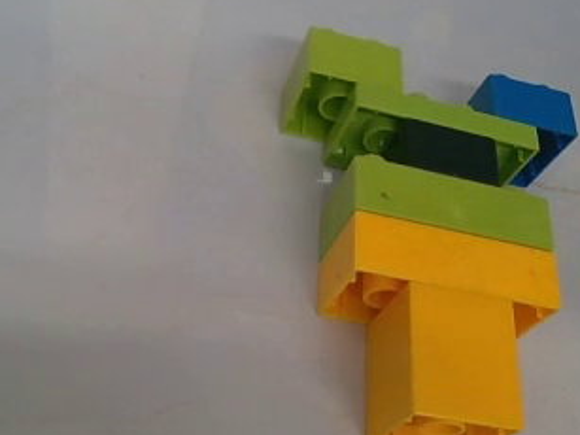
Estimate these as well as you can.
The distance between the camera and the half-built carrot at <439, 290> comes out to 8.0 inches.
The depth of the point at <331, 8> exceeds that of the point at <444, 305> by 3.8 inches.
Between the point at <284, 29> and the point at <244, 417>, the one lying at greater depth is the point at <284, 29>.
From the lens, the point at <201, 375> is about 8.0 inches away.
